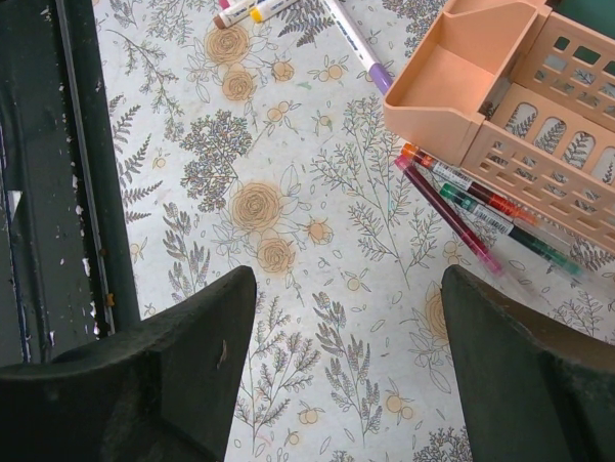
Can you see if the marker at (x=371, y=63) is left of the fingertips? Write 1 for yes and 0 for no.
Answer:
0
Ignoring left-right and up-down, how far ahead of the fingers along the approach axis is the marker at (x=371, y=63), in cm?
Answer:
Along the tool axis, the marker at (x=371, y=63) sits beyond the tool tip by 23cm.
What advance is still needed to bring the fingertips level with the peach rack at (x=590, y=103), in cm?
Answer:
The approach depth from the fingertips to the peach rack at (x=590, y=103) is about 19cm.
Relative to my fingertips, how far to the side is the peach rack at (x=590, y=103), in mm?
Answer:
Measured left/right from the fingertips, the peach rack at (x=590, y=103) sits 175mm right.
